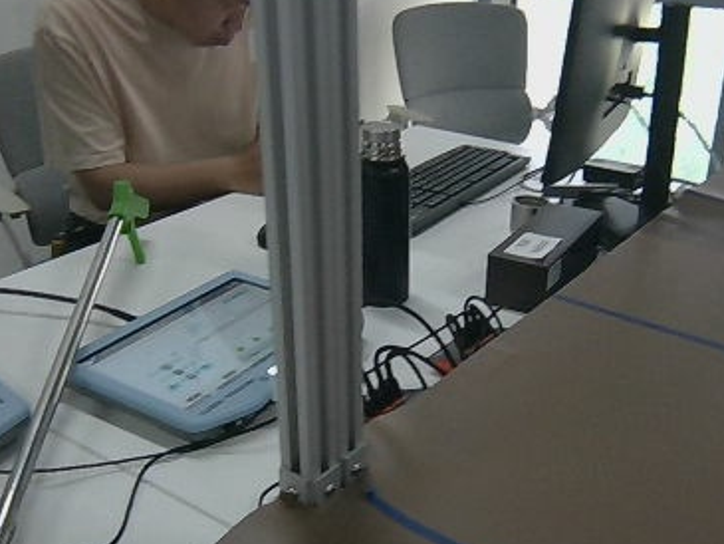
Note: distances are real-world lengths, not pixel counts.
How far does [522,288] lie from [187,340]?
0.399m

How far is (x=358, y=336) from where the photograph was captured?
61.6cm

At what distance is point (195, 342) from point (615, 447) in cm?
48.6

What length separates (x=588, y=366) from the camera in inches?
31.69

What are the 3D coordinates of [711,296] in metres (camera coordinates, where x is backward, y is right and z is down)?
(-0.928, 0.351, 0.025)

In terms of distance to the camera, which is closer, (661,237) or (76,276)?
(661,237)

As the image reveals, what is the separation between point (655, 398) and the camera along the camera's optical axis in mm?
759

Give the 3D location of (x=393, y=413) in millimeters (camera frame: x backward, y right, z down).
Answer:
(-732, 25, 114)

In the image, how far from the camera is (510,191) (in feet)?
4.851

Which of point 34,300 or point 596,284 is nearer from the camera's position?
point 596,284

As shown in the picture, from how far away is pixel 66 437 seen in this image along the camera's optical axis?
84.3cm

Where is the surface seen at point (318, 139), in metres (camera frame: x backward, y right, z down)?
(-0.551, -0.026, -0.077)

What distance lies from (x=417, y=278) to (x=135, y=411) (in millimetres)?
441

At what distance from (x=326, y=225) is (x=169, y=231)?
2.574ft

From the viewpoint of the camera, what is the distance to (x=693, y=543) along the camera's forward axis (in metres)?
0.598

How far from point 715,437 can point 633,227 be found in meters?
0.564

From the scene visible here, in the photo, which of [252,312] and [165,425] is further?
[252,312]

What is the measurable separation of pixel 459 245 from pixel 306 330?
733mm

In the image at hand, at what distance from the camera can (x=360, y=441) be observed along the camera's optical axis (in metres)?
0.646

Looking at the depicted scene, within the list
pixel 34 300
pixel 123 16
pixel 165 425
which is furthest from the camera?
pixel 123 16

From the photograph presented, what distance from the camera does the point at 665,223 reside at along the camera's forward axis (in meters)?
1.102

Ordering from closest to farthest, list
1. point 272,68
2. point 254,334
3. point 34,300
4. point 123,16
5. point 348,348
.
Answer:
point 272,68 → point 348,348 → point 254,334 → point 34,300 → point 123,16

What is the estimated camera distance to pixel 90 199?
1528mm
